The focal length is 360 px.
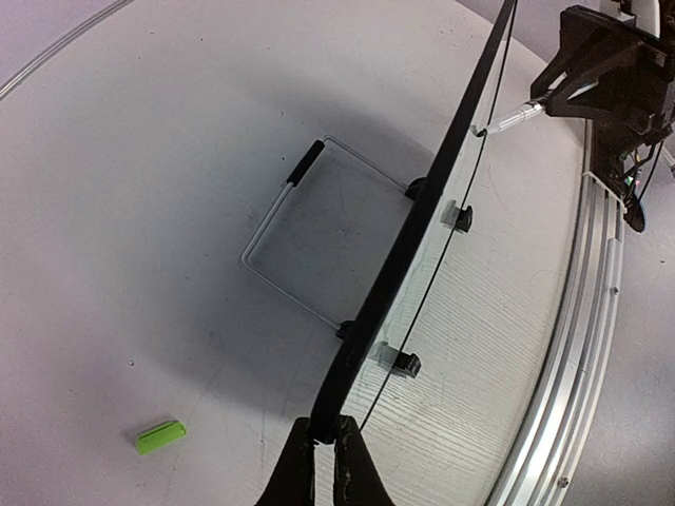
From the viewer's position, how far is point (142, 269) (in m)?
0.274

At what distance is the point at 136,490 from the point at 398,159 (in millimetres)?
395

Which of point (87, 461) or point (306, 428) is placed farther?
point (87, 461)

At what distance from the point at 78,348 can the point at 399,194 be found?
32.8cm

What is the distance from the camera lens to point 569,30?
0.180 meters

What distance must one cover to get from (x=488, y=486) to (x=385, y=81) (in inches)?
18.21

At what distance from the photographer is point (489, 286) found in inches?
13.23

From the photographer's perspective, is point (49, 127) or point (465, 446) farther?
point (49, 127)

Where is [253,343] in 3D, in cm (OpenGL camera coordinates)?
(-5.9, -7.6, -27.3)

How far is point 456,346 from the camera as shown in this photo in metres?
0.306

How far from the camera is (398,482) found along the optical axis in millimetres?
250

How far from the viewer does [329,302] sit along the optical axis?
0.977 feet

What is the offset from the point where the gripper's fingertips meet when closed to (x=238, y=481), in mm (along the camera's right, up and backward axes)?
(-69, -128, -136)

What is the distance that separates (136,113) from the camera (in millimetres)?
327

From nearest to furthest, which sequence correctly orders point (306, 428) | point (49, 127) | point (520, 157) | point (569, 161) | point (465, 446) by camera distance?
point (306, 428) < point (465, 446) < point (49, 127) < point (520, 157) < point (569, 161)

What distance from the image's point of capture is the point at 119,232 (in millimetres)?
281

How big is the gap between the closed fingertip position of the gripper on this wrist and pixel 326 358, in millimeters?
190

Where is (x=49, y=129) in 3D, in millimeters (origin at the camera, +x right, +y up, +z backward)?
(-310, 130, -300)

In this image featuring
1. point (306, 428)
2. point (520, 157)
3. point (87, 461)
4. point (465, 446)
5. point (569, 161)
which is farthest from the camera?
point (569, 161)

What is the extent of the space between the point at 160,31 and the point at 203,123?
7.47 inches

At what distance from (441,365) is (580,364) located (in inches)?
7.16

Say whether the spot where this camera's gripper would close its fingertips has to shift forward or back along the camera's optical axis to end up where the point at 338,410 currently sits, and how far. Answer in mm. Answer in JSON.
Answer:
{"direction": "back", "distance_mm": 23}

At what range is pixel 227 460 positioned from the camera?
0.234 meters

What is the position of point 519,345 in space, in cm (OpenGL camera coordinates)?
(19.3, -10.0, -31.9)

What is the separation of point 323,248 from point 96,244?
0.205 meters

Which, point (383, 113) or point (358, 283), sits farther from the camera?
point (383, 113)

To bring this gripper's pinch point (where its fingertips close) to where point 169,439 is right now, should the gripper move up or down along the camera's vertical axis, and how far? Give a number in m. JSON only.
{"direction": "down", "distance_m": 0.094}
